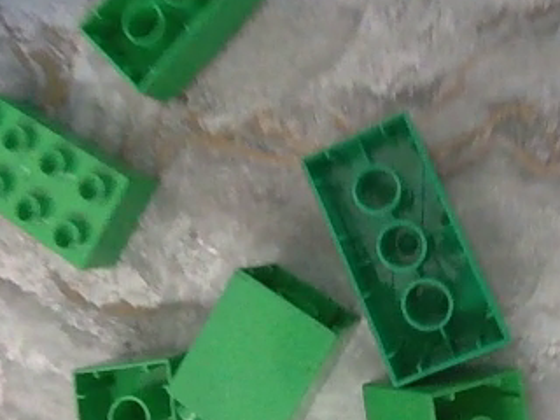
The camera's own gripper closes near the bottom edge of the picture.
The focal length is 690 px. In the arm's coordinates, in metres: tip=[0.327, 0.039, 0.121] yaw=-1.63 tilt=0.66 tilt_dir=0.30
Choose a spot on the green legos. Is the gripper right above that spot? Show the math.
Green legos: pixel (405, 249)
Spot straight below the gripper: (409, 330)
Offset right in the image ≈ -0.001 m
Offset up in the image ≈ 0.022 m
Image right, in the arm's axes = (cos(yaw), sin(yaw)) = (cos(-1.63), sin(-1.63)) = (-0.059, -0.998)
Image up, in the arm's axes = (-sin(yaw), cos(yaw)) = (0.998, -0.059)
Move = offset right × image right + offset up × image up = -0.001 × (-0.059, -0.998) + 0.022 × (0.998, -0.059) = (0.022, 0.000) m
Target = tip + move = (0.327, 0.039) + (0.022, 0.000) = (0.349, 0.039) m
Length of the move = √(0.022² + 0.000²) = 0.022 m
Lined up (within 0.02 m)? 0.022 ≥ 0.02, so no
